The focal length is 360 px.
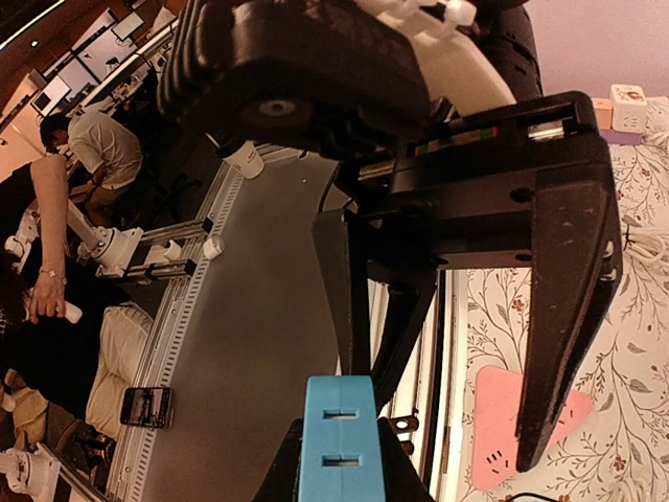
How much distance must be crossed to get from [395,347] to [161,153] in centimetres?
337.3

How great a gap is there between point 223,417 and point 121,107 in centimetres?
329.2

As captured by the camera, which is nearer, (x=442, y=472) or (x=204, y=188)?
(x=442, y=472)

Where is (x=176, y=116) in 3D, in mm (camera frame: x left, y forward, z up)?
(34, 68, 29)

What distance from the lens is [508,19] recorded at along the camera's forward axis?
0.129m

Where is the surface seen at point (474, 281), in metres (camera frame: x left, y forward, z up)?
(-0.182, 0.448, -0.043)

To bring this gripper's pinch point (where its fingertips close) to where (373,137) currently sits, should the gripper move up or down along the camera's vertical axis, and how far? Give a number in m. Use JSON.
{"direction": "up", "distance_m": 0.079}

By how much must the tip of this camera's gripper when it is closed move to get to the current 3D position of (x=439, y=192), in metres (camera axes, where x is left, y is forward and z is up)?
(-0.031, 0.014, 0.070)

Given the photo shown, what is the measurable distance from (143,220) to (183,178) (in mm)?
508

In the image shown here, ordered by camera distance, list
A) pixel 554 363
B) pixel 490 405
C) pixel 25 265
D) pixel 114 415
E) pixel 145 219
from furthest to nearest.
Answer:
pixel 145 219, pixel 114 415, pixel 25 265, pixel 490 405, pixel 554 363

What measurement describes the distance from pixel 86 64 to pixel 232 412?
13.582ft

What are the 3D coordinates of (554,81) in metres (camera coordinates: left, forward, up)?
(-0.430, 0.558, 0.330)

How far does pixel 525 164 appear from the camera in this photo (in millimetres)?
83

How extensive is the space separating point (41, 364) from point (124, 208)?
2.466 metres

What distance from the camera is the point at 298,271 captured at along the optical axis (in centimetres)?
59.4

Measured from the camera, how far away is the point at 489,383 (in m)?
0.330

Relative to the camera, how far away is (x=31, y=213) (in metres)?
0.602

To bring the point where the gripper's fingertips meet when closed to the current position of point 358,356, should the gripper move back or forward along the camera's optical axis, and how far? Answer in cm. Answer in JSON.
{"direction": "forward", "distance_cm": 3.0}

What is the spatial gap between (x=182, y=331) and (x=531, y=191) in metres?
0.676

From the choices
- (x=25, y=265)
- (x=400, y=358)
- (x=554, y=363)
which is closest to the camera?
(x=554, y=363)

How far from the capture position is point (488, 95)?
0.099 m

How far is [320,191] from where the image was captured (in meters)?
0.685

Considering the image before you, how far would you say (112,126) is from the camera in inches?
83.42

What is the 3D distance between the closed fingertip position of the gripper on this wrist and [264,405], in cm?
43.4

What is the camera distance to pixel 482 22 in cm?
12.6

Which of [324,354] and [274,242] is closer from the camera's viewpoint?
[324,354]

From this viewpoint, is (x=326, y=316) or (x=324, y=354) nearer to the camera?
(x=324, y=354)
